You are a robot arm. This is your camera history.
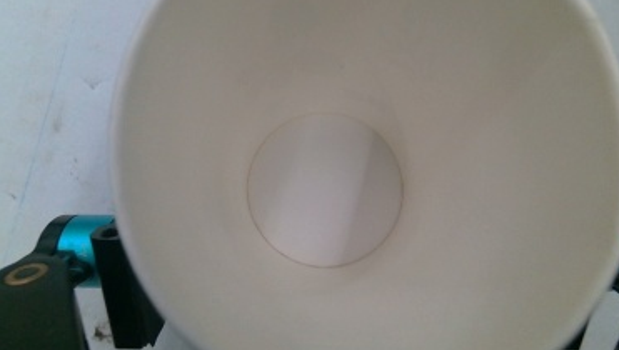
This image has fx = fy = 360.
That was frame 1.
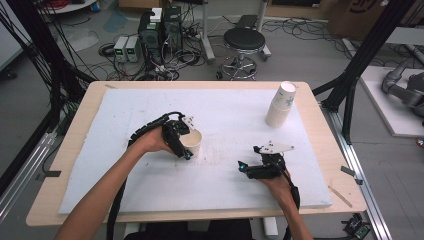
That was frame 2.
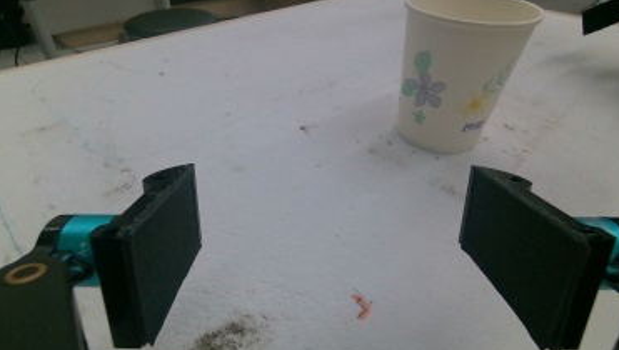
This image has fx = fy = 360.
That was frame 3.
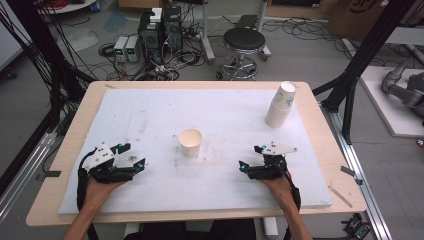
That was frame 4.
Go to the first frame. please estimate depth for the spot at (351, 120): The depth of the spot at (351, 120) is 13.4cm.
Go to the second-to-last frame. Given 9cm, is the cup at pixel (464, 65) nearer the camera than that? No.
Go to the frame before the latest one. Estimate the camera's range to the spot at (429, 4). Relative to the camera, the spot at (429, 4) sits at a depth of 22.3cm.
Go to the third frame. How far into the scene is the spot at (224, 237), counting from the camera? The scene depth at the spot at (224, 237) is 16.9cm.
